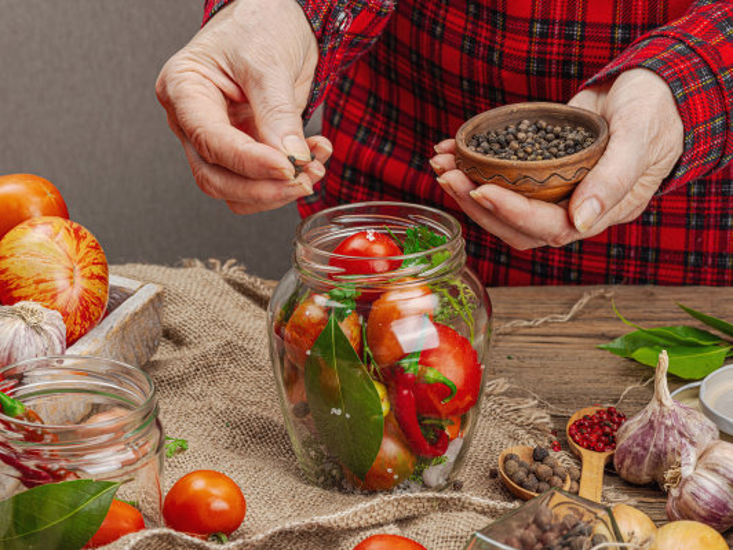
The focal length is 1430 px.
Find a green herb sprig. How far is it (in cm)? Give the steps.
Position in the image: (677, 345)
Endpoints: (597, 346), (732, 346)
Size in the image = 732 - 597 = 135 px
Real size: about 8.9 cm
Depth = focal length * real size / size in the image = 1430 * 8.9 / 135 = 94.3 cm
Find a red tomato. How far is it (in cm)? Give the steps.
Position in the image: (54, 270)
Endpoints: (6, 235), (105, 310)
Size in the image = sqrt((105 - 6)^2 + (310 - 235)^2) = 124 px
Real size: about 7.6 cm
Depth = focal length * real size / size in the image = 1430 * 7.6 / 124 = 87.6 cm
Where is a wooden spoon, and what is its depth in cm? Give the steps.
Position in the image: (589, 461)
Endpoints: (582, 408), (595, 501)
Size in the image = sqrt((595 - 582)^2 + (501 - 408)^2) = 94 px
Real size: about 5.5 cm
Depth = focal length * real size / size in the image = 1430 * 5.5 / 94 = 83.7 cm
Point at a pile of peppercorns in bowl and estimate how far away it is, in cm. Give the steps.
Position in the image: (532, 141)
Endpoints: (467, 144), (594, 138)
Size in the image = sqrt((594 - 467)^2 + (144 - 138)^2) = 127 px
Real size: about 7.8 cm
Depth = focal length * real size / size in the image = 1430 * 7.8 / 127 = 87.8 cm
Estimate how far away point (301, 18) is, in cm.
95.2
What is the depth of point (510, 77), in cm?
106.4
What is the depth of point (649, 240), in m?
1.121
